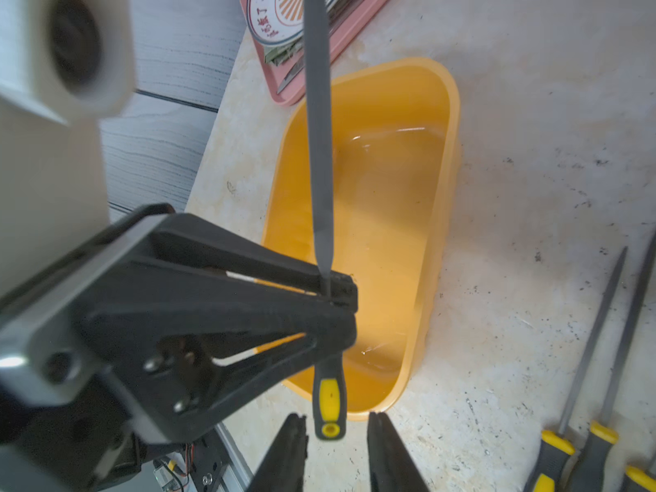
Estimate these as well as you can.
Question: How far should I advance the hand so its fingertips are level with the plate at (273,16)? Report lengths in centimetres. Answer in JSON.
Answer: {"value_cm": 37.6}

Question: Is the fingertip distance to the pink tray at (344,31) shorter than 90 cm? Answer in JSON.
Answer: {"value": true}

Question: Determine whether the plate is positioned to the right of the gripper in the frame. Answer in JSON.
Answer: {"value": false}

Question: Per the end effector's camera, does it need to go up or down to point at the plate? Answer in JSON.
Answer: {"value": "up"}

